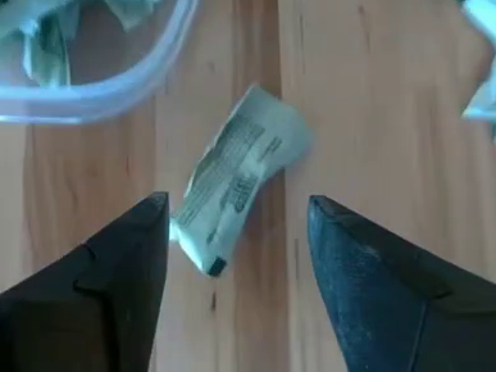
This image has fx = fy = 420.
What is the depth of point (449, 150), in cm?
14.5
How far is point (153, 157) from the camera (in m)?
0.139
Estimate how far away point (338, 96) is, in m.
0.145
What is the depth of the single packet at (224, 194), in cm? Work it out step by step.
Physical size ≈ 6.1 cm
Edge pixels: (184, 252), (287, 104)
Apparent size = √((287 − 184)² + (252 − 104)²) = 180 px
Distance = focal length × physical size / apparent size = 420 × 6.1 / 180 = 14.2 cm
